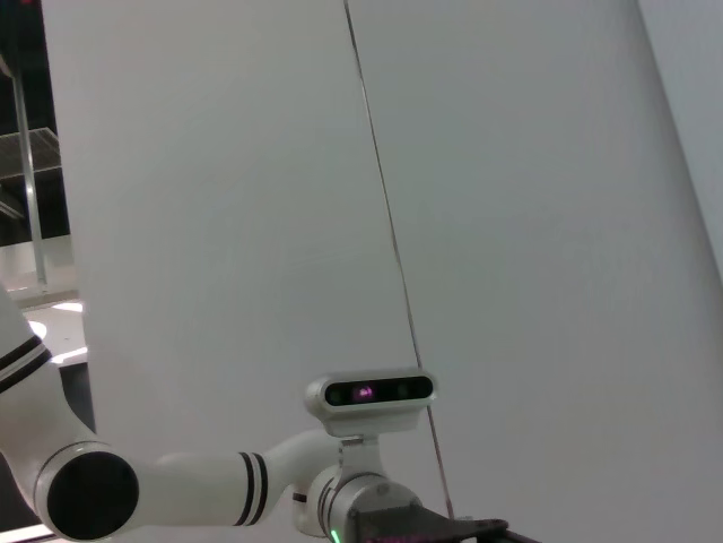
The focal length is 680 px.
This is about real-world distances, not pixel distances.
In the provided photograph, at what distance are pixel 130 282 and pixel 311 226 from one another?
0.22m

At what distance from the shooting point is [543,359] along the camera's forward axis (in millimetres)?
803

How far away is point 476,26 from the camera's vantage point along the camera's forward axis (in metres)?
0.88

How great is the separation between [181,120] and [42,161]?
316.2 centimetres

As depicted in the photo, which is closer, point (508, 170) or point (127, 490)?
point (127, 490)

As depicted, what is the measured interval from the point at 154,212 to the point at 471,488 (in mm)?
494

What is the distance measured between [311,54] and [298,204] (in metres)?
0.20

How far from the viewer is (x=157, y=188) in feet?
2.75

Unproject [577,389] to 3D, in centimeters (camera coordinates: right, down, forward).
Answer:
(24.2, 13.4, 79.7)

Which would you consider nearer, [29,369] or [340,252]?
[29,369]

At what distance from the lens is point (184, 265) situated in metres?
0.82

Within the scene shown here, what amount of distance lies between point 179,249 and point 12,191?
3.40m

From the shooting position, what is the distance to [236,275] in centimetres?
81.7

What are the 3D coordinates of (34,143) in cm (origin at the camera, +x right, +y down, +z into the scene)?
(-172.1, -67.1, 355.5)

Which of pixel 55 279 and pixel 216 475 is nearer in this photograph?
pixel 216 475

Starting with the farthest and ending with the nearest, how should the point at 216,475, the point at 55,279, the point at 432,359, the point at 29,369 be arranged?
1. the point at 55,279
2. the point at 432,359
3. the point at 216,475
4. the point at 29,369

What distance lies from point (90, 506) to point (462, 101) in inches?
24.90

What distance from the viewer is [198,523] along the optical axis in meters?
0.48

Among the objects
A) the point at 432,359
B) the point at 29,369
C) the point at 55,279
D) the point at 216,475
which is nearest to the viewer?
the point at 29,369

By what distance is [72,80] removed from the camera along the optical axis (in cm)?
86.2

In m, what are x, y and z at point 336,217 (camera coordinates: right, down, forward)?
(-0.040, -0.068, 0.834)

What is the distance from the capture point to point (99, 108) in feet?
2.81

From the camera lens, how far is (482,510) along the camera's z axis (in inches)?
30.32
